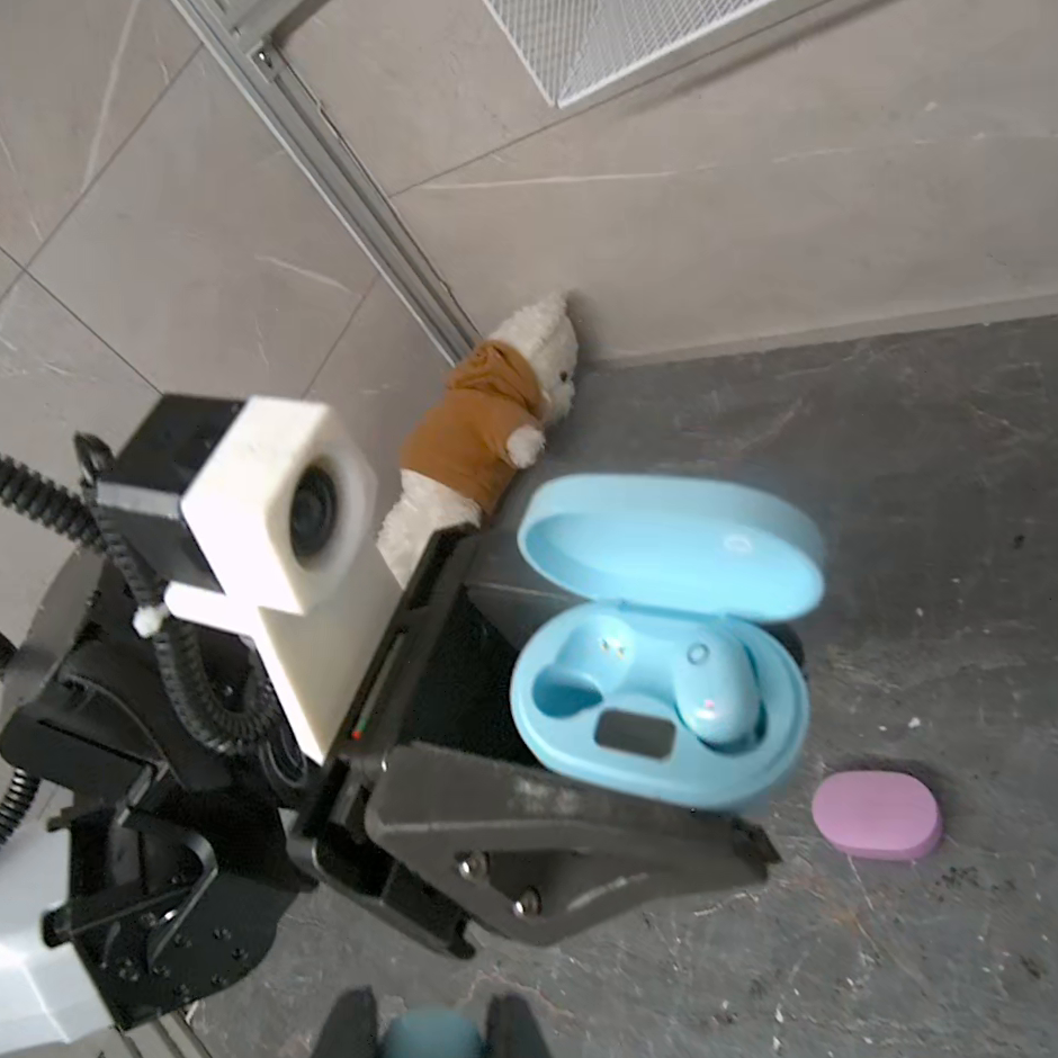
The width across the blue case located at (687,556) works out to 5 centimeters.
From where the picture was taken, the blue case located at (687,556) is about 15 centimeters away.
